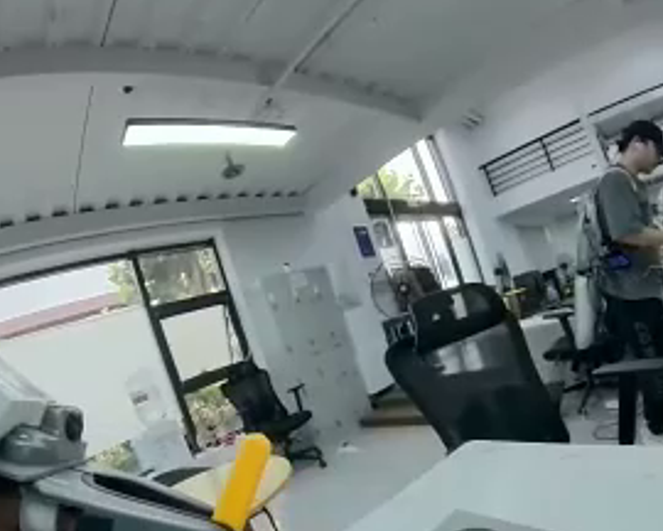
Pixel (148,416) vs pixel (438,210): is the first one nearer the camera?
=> yep
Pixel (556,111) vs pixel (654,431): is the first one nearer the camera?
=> nope
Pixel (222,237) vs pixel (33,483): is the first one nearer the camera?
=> nope
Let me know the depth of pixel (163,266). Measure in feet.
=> It's roughly 12.6 feet from the lens.
